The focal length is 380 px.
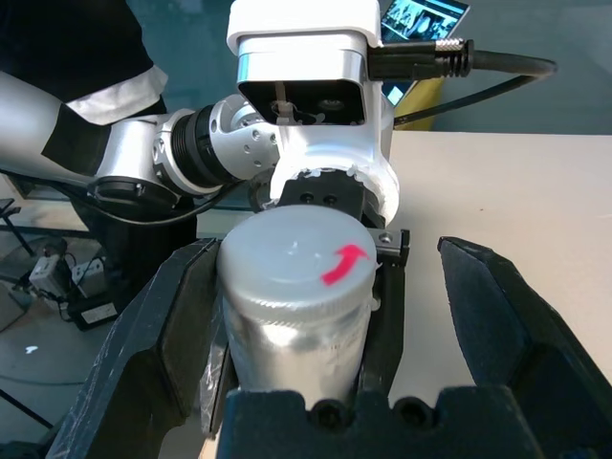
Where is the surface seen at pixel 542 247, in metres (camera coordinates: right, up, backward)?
(0.273, -0.019, -0.414)

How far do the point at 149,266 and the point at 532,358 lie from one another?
2.954ft

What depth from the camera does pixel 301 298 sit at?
0.338 ft

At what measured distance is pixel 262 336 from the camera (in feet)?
0.366

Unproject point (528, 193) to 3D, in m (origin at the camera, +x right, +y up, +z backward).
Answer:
(0.310, 0.050, -0.501)

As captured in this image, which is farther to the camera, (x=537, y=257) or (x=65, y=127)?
(x=537, y=257)

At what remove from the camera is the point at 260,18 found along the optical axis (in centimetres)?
15.0

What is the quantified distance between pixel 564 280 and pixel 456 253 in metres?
0.344

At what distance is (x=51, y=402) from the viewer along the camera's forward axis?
3.475ft

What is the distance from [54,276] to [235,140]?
118.4 centimetres

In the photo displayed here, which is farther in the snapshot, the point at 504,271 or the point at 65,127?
the point at 65,127

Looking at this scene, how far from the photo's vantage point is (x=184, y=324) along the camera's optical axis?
9.0 centimetres

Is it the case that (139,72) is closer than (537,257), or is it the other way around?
(537,257)

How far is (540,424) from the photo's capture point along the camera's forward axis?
7.3 cm

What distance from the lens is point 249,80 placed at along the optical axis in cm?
15.4

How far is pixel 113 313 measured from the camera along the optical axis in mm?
1234

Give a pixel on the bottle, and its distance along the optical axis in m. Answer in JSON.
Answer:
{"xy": [293, 335], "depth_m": 0.110}

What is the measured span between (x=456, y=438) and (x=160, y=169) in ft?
0.917
